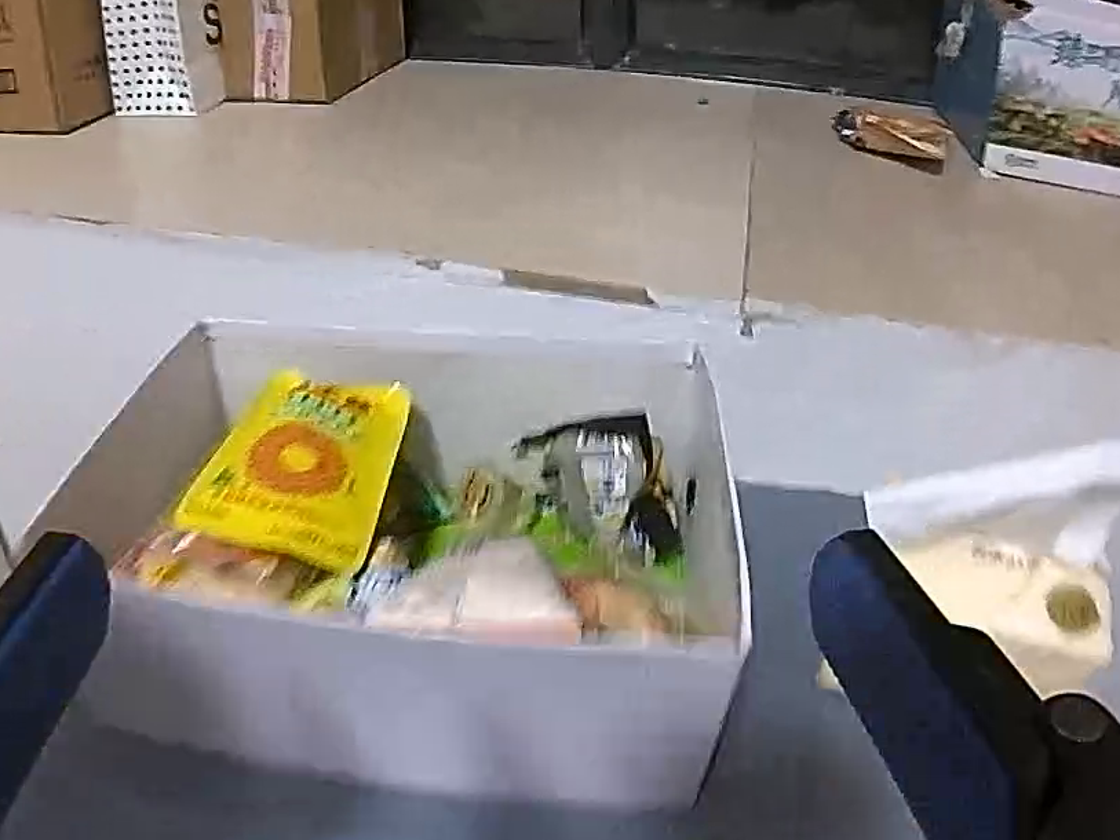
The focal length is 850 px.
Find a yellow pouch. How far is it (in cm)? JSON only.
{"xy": [294, 478], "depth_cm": 37.4}
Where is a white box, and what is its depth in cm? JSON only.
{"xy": [277, 690], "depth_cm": 30.4}
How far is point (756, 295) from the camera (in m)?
0.46
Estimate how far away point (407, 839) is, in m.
0.31
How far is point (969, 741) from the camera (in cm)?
6.5
